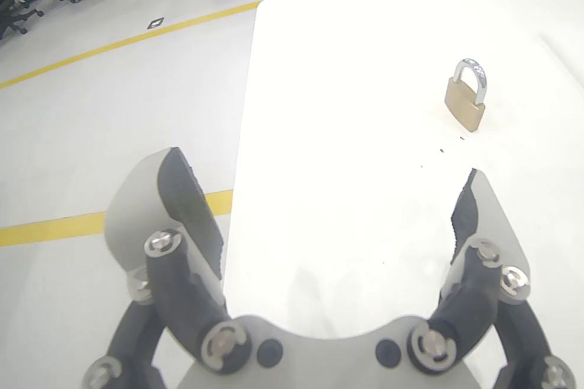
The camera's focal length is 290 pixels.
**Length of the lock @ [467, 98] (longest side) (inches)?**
approximately 2.3in

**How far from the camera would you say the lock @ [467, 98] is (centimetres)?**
approximately 25.1cm

